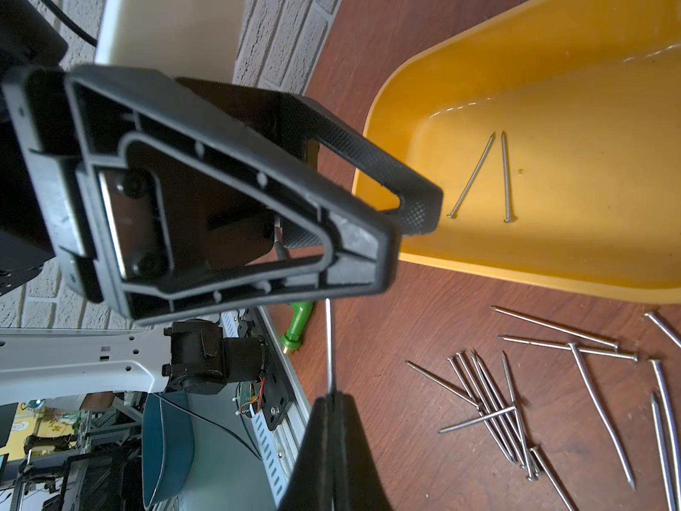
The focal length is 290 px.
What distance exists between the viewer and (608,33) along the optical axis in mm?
173

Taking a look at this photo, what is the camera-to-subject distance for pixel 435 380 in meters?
0.251

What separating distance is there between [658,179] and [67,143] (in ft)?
0.904

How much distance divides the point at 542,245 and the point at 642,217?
1.98 inches

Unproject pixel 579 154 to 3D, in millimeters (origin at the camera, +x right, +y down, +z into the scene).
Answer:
(161, -63, 195)

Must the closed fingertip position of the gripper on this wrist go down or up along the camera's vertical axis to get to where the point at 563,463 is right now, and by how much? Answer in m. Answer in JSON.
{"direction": "down", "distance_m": 0.071}

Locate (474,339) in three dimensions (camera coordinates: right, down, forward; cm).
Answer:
(10.7, 6.2, 23.3)

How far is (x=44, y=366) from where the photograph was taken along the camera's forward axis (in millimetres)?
309

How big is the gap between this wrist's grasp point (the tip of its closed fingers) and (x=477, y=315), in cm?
17.7

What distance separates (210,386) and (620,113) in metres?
0.487

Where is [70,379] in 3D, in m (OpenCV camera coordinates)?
(-0.305, 0.130, 0.317)

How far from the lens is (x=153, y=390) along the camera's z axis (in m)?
0.366

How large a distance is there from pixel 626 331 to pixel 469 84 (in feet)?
0.647

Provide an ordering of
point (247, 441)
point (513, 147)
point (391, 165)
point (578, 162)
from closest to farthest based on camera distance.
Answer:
point (391, 165) → point (578, 162) → point (513, 147) → point (247, 441)

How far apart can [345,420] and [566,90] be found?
0.830ft

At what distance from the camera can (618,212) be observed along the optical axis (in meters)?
0.178

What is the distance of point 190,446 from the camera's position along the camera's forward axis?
0.592 meters

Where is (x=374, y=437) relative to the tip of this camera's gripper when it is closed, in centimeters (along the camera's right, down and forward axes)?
(3.5, 12.2, 19.6)

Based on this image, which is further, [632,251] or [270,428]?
[270,428]

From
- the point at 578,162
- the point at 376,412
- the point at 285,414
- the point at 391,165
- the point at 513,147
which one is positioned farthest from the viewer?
the point at 285,414

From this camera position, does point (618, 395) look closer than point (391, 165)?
No

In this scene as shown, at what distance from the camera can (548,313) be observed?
0.199m

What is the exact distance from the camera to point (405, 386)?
0.900 ft

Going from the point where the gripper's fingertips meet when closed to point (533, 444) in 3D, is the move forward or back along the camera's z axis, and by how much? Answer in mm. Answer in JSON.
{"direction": "forward", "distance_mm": 100}

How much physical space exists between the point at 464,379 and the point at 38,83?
276mm

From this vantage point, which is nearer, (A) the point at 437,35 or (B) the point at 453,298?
(B) the point at 453,298

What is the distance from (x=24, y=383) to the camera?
0.297 m
